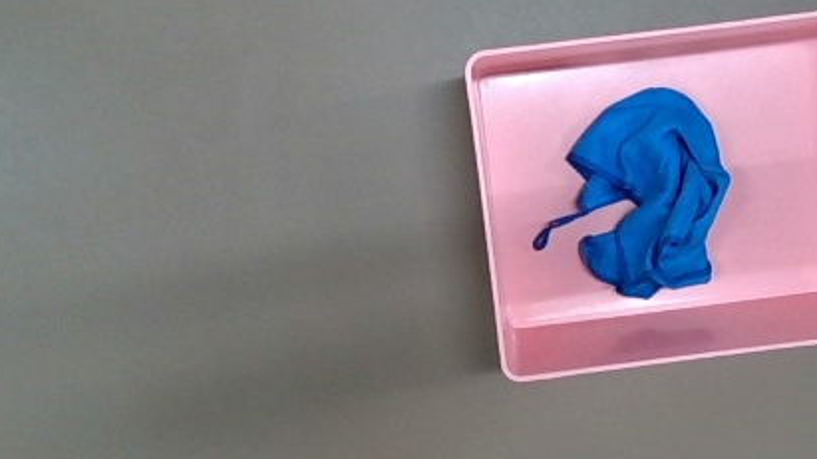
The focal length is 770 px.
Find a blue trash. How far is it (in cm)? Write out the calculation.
Pixel: (649, 191)
Edge pixels: (612, 285), (686, 96)
Size in pixels = √((686 − 612)² + (285 − 96)²) = 203 px
Physical size ≈ 16.7 cm
Distance = focal length × physical size / size in pixels = 770 × 16.7 / 203 = 63.3 cm
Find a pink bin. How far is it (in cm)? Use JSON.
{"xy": [704, 338], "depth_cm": 60.9}
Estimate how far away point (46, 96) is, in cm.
63.8
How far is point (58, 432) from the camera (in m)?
0.68
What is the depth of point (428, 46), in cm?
63.4
